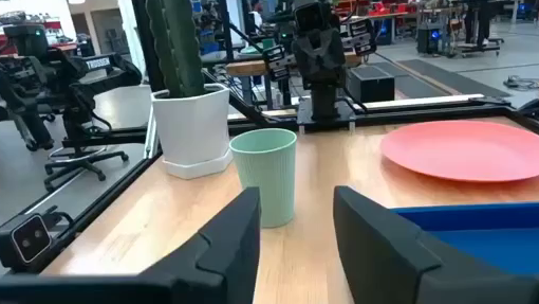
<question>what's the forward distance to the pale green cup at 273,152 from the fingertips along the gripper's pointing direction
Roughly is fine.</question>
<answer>25 centimeters</answer>
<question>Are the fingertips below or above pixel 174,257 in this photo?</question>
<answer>above</answer>
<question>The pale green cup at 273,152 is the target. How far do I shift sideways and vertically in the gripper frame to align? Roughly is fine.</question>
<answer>left by 1 centimeter, down by 9 centimeters</answer>
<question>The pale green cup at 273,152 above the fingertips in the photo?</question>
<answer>yes</answer>
